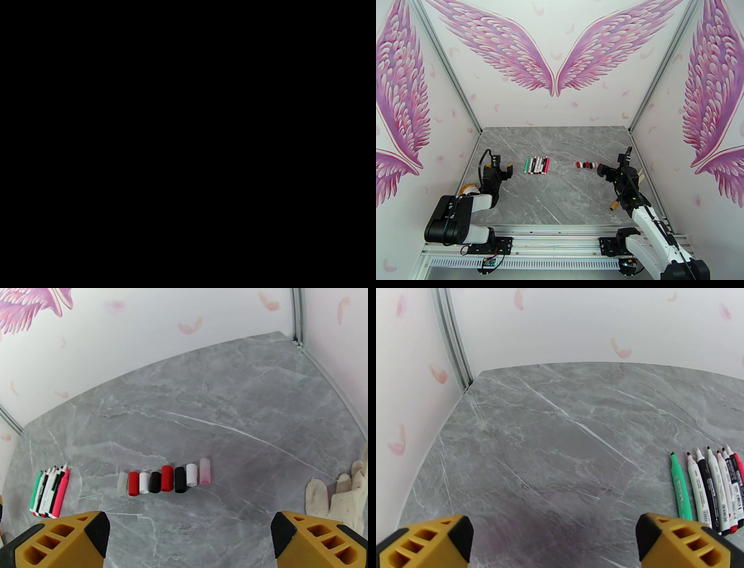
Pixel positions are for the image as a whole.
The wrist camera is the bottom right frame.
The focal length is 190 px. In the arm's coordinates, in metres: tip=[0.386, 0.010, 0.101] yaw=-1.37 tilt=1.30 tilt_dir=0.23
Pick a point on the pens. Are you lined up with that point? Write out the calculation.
Pens: pixel (709, 495)
Going straight down, the gripper lands at: (567, 557)
Offset right in the image: about 0.174 m
Offset up in the image: about 0.034 m
Image right, in the arm's axes = (cos(yaw), sin(yaw)) = (cos(-1.37), sin(-1.37)) = (0.199, -0.980)
Image up, in the arm's axes = (-sin(yaw), cos(yaw)) = (0.980, 0.199)
Move = offset right * image right + offset up * image up = 0.174 * (0.199, -0.980) + 0.034 * (0.980, 0.199) = (0.068, -0.164) m
Target = tip + move = (0.386, 0.010) + (0.068, -0.164) = (0.454, -0.154) m
Length of the move = sqrt(0.068^2 + (-0.164)^2) = 0.178 m
Lined up (within 0.02 m)? 0.178 >= 0.02, so no
